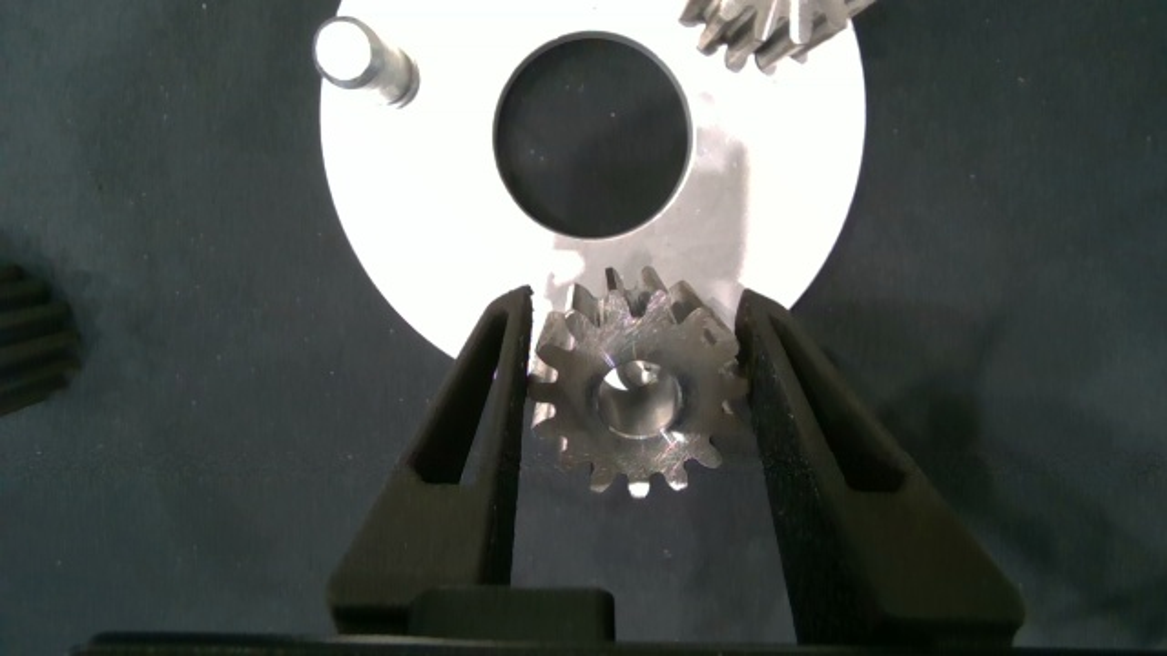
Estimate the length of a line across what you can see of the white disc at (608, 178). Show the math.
Real span ≈ 13.4 cm
Opposite edges: (329, 178), (856, 178)
Apparent span = 856 - 329 = 527 px
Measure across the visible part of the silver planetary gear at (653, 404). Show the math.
Real span ≈ 4.1 cm
Opposite edges: (567, 311), (711, 467)
Apparent span = √((711 - 567)² + (467 - 311)²) = 212 px
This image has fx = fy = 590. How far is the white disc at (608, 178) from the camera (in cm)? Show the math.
Distance = focal length · real span / apparent span = 590 · 13.4 / 527 = 15.0 cm
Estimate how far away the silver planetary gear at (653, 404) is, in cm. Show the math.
Distance = focal length · real span / apparent span = 590 · 4.1 / 212 = 11.4 cm
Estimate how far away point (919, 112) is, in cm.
15.4
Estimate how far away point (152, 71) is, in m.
0.150
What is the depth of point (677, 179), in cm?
15.5
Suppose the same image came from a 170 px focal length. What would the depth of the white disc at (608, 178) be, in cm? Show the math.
Distance = focal length · real span / apparent span = 170 · 13.4 / 527 = 4.3 cm
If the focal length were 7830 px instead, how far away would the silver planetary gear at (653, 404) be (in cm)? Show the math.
Distance = focal length · real span / apparent span = 7830 · 4.1 / 212 = 151.4 cm
